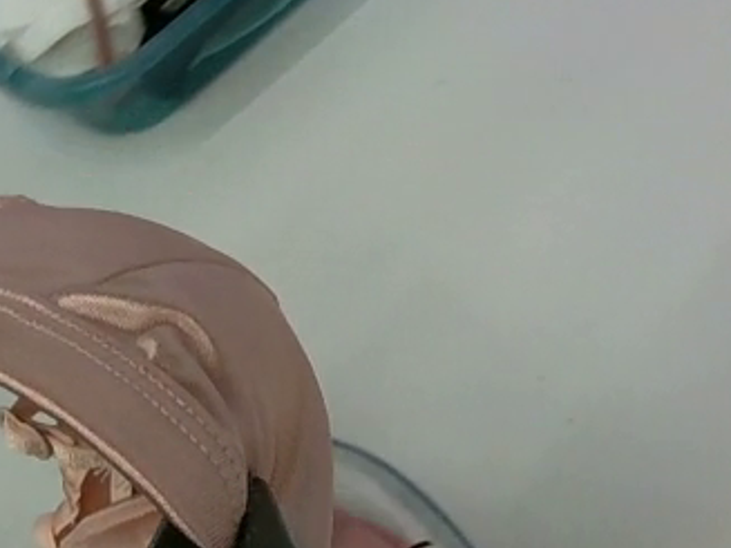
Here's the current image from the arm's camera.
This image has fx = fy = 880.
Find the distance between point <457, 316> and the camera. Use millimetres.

Depth: 538 mm.

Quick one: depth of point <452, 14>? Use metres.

Somewhere near 0.667 m.

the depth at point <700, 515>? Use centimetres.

Estimated at 45.9 cm.

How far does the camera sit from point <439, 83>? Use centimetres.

Somewhere near 63.5 cm.

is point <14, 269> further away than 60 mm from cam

Yes

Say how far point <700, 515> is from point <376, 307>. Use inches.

Roughly 8.4 in.

